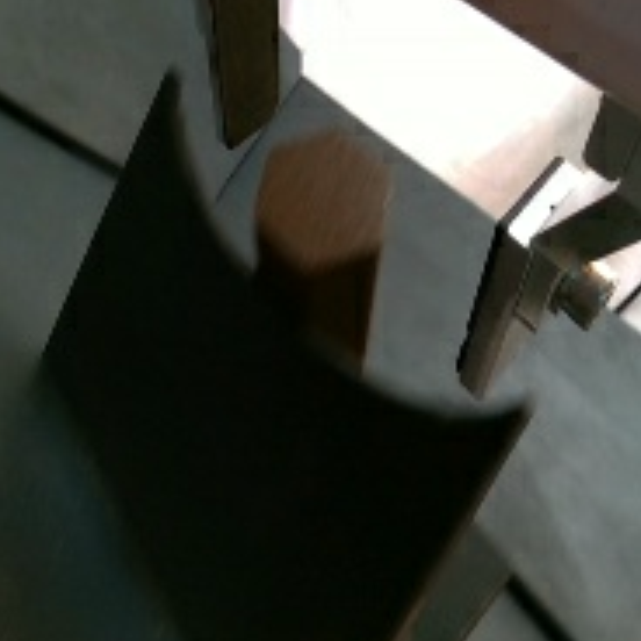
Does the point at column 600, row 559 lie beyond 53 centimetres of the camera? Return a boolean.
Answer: false
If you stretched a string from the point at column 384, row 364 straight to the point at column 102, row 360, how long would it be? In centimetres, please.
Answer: 24.7 centimetres
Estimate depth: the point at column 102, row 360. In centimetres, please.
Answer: 15.0 centimetres
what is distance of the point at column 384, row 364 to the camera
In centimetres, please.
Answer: 37.3 centimetres
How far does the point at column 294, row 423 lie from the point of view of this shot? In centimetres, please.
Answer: 11.4 centimetres
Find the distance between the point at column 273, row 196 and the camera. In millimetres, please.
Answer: 122 millimetres
